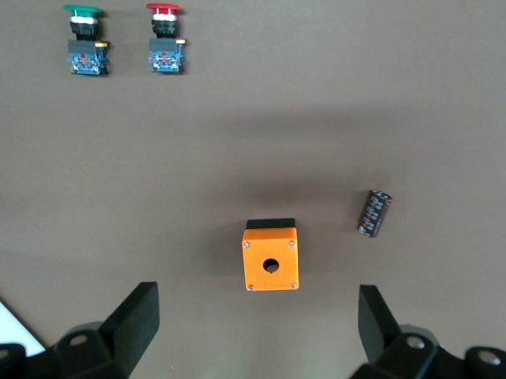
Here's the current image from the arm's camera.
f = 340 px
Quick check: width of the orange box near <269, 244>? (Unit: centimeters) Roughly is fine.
Around 7 cm
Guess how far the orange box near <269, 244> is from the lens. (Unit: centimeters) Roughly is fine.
Around 45 cm
